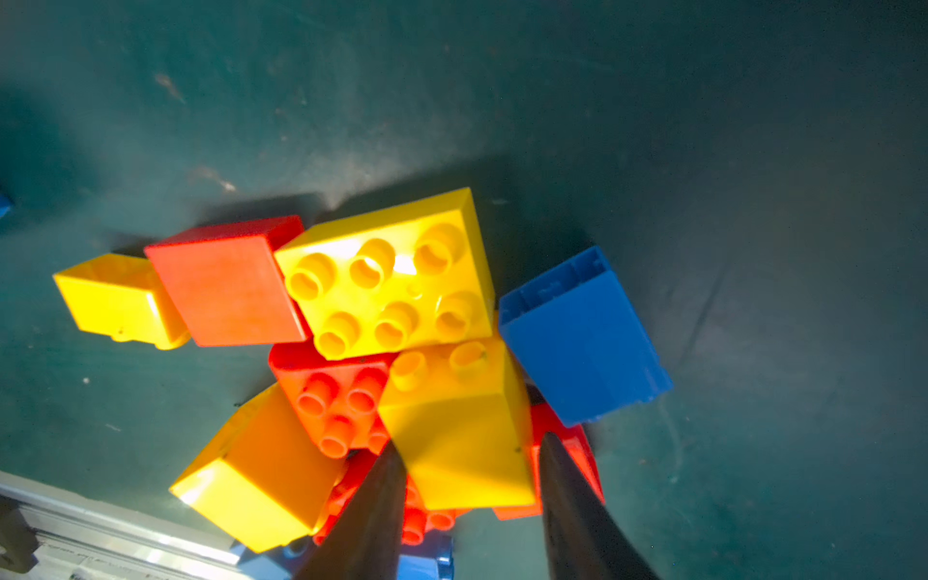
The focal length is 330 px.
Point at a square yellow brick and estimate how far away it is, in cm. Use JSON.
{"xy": [452, 409], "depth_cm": 7.8}
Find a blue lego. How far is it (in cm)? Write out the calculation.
Pixel: (572, 331)
Endpoints: (541, 274), (615, 409)
Span in the image = √((615 - 541)² + (409 - 274)²) = 154 px
Physical span ≈ 3.9 cm
Distance from the camera = focal length · physical span / span in the image = 330 · 3.9 / 154 = 8.4 cm
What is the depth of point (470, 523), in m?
0.151
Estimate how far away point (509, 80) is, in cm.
7.7
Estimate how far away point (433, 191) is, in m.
0.090
